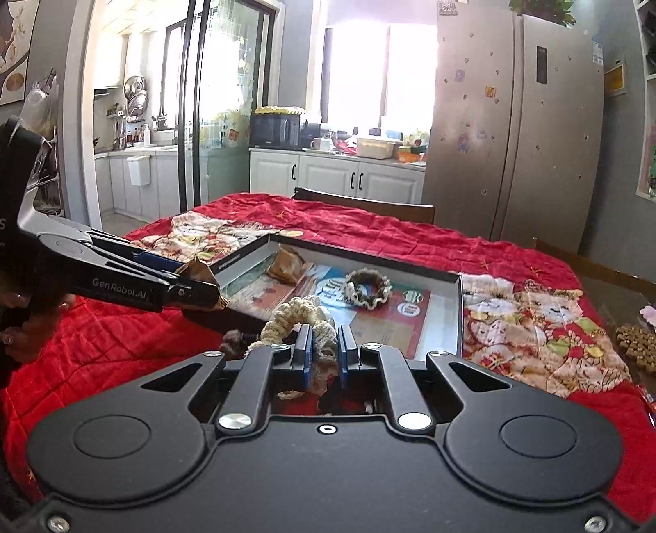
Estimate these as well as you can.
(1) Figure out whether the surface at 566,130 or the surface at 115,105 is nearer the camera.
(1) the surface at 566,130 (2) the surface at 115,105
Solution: 1
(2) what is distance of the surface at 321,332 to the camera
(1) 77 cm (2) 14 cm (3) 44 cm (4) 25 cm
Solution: 2
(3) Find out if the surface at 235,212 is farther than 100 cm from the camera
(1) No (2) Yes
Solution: 1
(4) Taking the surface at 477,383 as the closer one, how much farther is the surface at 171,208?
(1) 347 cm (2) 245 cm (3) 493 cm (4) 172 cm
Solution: 2
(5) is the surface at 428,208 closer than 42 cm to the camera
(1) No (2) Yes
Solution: 1
